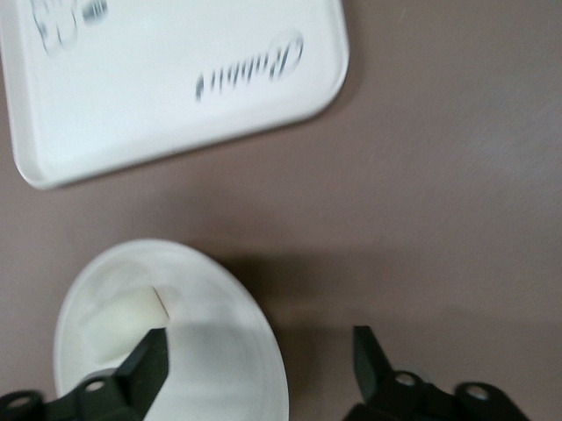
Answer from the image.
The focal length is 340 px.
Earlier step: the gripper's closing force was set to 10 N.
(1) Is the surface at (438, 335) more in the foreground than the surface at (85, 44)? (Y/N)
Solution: Y
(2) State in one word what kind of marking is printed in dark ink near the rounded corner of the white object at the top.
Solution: lettering
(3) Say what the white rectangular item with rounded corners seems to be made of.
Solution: smooth plastic, by the look of it
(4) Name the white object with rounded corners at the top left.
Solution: a tray
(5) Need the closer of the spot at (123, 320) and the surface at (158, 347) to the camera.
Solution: the surface at (158, 347)
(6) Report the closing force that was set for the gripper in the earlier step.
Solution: The gripper's closing force was set to 10 N.
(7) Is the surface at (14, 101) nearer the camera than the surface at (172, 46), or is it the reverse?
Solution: the surface at (172, 46)
